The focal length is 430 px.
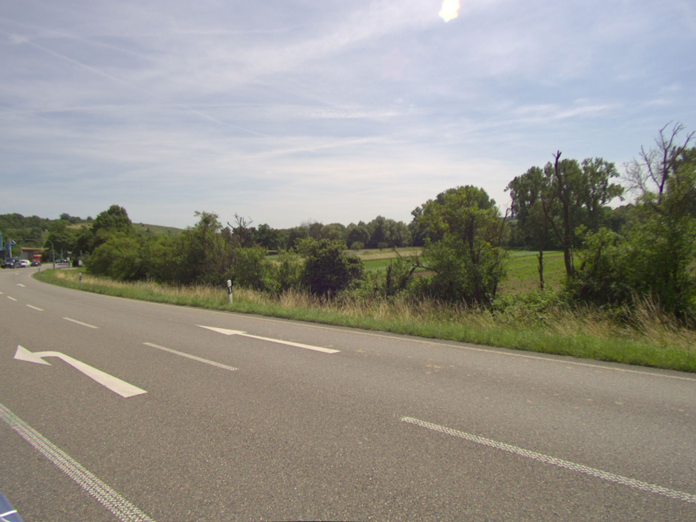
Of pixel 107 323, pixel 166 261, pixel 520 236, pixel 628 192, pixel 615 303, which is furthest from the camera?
pixel 166 261

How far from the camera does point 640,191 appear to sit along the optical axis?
14.8 m

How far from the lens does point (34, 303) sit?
57.5ft

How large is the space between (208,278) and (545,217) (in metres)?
21.2

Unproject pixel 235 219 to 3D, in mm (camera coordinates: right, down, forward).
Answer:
(-8235, -2927, 31224)

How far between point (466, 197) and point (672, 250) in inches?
242

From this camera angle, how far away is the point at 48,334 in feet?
30.5

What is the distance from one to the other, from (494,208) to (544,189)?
1986mm

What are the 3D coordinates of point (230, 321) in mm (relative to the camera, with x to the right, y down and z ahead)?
(-3137, 1579, 11398)

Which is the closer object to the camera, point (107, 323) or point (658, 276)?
point (107, 323)

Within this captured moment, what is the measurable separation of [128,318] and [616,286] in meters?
14.4

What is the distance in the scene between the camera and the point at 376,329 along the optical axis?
977cm

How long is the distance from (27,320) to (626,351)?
47.0 feet

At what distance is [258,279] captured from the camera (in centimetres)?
2479

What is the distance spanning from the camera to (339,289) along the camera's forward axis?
66.8 ft

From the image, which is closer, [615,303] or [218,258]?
[615,303]

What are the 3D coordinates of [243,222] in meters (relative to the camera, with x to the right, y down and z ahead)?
(-7.79, -2.78, 31.78)

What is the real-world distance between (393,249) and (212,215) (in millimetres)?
20012

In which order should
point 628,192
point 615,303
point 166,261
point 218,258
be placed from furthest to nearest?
point 166,261
point 218,258
point 628,192
point 615,303

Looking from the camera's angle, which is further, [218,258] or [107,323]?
[218,258]

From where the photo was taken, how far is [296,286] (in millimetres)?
22299

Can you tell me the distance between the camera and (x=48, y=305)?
659 inches

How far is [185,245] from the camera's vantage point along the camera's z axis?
32789 mm
